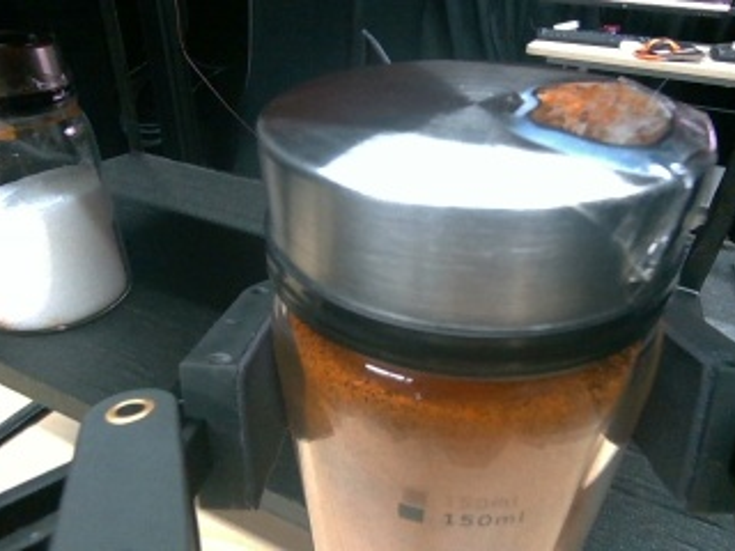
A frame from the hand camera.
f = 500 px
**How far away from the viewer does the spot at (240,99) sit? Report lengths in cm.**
Maybe 158.1 cm.

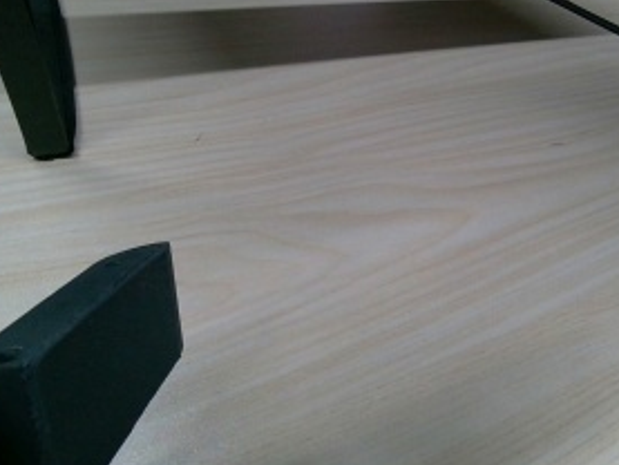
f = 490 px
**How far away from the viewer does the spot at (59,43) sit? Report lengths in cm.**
Maybe 33.1 cm.

